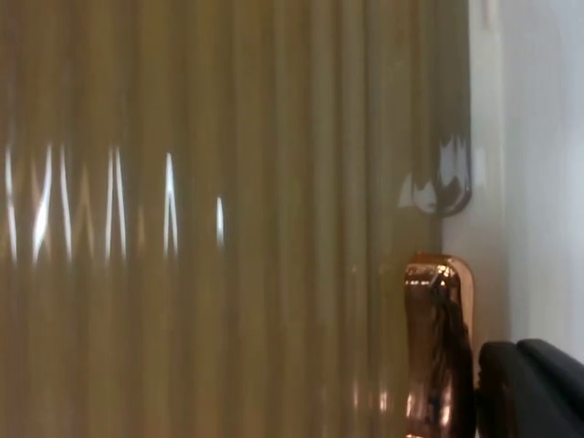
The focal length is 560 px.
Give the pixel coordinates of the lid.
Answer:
(229, 229)

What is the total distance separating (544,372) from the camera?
10.2 centimetres

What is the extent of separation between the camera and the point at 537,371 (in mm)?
102

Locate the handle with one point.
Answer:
(438, 347)

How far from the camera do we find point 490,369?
109 mm

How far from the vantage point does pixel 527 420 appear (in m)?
0.09
